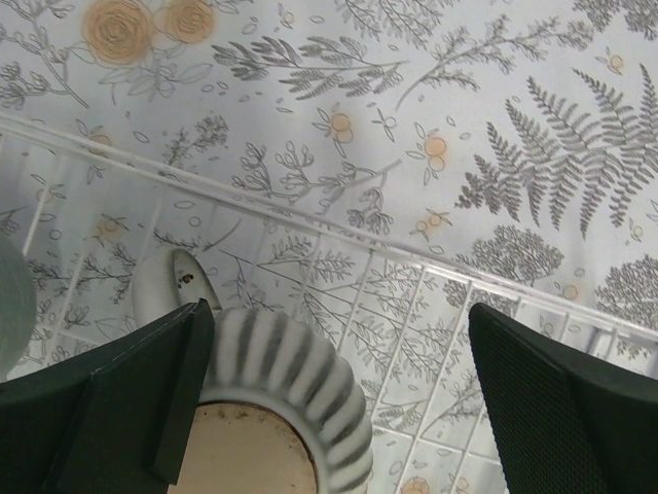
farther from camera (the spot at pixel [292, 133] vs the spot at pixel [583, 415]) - the spot at pixel [292, 133]
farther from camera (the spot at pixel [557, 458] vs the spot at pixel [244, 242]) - the spot at pixel [244, 242]
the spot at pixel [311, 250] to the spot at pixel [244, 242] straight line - 39 millimetres
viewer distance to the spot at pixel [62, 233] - 257 millimetres
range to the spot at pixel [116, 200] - 258 millimetres
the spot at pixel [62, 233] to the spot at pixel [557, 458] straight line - 267 millimetres
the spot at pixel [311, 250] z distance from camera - 261 millimetres
